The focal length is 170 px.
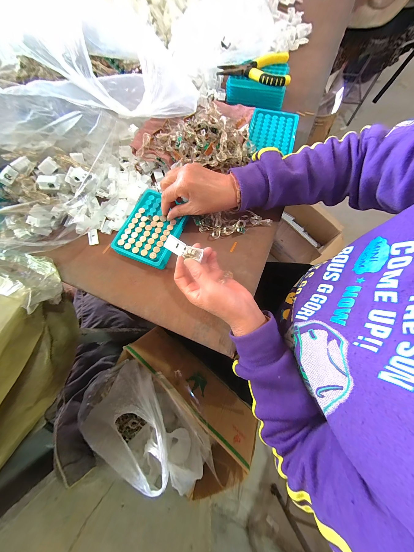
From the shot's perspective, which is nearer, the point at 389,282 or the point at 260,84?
the point at 389,282

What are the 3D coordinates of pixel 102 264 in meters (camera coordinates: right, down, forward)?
(-0.188, -0.020, 0.312)

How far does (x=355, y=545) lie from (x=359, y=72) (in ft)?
7.783

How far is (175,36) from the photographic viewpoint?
455mm

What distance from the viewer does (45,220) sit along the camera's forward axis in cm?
29.9

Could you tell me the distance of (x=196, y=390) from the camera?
0.482 metres

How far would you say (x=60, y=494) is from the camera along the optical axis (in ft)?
1.428

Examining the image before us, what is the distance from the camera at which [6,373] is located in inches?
10.39

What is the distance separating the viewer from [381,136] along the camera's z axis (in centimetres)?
23.1

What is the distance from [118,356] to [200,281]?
2.066 ft

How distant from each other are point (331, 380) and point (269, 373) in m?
0.065

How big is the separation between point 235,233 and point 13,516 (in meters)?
0.783

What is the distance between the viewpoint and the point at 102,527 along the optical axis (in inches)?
15.85

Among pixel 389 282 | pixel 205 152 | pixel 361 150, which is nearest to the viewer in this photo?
pixel 389 282

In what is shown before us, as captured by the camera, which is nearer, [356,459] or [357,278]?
[356,459]

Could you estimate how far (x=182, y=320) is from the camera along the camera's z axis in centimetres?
27.9

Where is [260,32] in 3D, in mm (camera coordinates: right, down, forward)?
(148, -675, 483)

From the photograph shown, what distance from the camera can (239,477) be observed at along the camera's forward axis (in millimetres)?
401

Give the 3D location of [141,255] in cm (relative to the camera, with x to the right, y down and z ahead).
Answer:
(-10.9, -3.4, 28.7)

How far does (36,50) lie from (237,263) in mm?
387

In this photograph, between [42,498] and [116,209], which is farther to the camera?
[42,498]

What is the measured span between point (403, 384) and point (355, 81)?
2345 mm

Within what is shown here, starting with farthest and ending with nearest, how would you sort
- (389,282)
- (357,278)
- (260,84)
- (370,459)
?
(260,84), (357,278), (389,282), (370,459)
